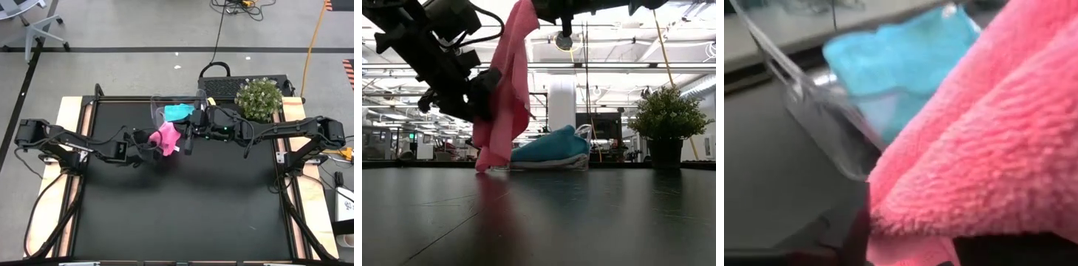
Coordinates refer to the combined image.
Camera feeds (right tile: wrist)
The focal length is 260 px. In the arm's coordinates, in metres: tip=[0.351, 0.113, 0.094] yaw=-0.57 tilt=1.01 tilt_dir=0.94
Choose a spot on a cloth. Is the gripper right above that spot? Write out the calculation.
Cloth: at (948, 228)
Where the gripper would land: (909, 195)
Offset right in the image ≈ 0.007 m
Offset up in the image ≈ -0.023 m
Image right, in the arm's axes = (cos(yaw), sin(yaw)) = (cos(-0.57), sin(-0.57)) = (0.842, -0.540)
Image up, in the arm's axes = (-sin(yaw), cos(yaw)) = (0.540, 0.842)
Move = offset right * image right + offset up * image up = 0.007 * (0.842, -0.540) + (-0.023) * (0.540, 0.842) = (-0.007, -0.023) m
Target = tip + move = (0.351, 0.113) + (-0.007, -0.023) = (0.344, 0.090) m
Length of the move = sqrt((-0.007)^2 + (-0.023)^2) = 0.024 m
Lined up (within 0.02 m)? 0.024 >= 0.02, so no
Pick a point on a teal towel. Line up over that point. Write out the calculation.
Teal towel: at (891, 56)
Where the gripper would land: (909, 195)
Offset right in the image ≈ 0.000 m
Offset up in the image ≈ 0.183 m
Image right, in the arm's axes = (cos(yaw), sin(yaw)) = (cos(-0.57), sin(-0.57)) = (0.842, -0.540)
Image up, in the arm's axes = (-sin(yaw), cos(yaw)) = (0.540, 0.842)
Move = offset right * image right + offset up * image up = 0.000 * (0.842, -0.540) + 0.183 * (0.540, 0.842) = (0.099, 0.154) m
Target = tip + move = (0.351, 0.113) + (0.099, 0.154) = (0.450, 0.267) m
Length of the move = sqrt(0.099^2 + 0.154^2) = 0.183 m
Lined up before the move (within 0.02 m)? 0.183 >= 0.02, so no
